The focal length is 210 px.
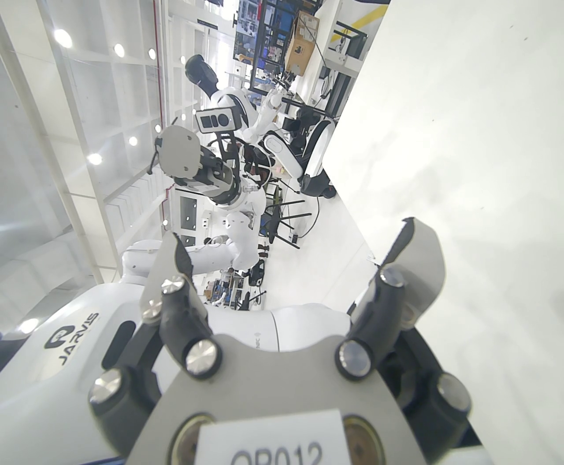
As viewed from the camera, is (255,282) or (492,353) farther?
(255,282)

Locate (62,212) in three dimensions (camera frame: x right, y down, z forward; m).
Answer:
(-4.003, -0.196, 3.494)

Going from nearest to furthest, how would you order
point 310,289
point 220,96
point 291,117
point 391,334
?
point 391,334 → point 220,96 → point 310,289 → point 291,117

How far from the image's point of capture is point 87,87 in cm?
328.0

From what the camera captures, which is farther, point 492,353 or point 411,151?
point 411,151

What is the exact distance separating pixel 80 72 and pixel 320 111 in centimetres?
395.7

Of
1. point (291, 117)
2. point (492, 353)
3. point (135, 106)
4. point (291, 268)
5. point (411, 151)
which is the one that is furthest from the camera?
point (135, 106)

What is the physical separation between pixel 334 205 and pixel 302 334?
176.0 cm

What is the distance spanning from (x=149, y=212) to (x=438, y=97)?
5880 millimetres

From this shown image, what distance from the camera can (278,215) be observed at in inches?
108.94

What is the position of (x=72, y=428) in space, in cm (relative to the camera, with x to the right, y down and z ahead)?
(-25.7, 24.7, 23.0)

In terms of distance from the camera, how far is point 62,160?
3058 millimetres

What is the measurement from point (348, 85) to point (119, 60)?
4.324m

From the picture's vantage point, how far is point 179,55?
491.0cm

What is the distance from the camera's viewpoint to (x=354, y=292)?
1526mm

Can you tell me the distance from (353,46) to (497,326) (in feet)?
8.768

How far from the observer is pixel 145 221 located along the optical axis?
4908 mm

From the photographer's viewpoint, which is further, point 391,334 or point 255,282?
point 255,282

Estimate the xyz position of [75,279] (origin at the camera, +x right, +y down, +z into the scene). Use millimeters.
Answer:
(-4260, 1157, 3956)

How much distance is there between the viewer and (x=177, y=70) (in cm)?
503.8

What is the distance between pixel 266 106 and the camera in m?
1.362

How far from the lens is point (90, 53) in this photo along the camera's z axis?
10.343ft

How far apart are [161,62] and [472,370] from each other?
6.528 m
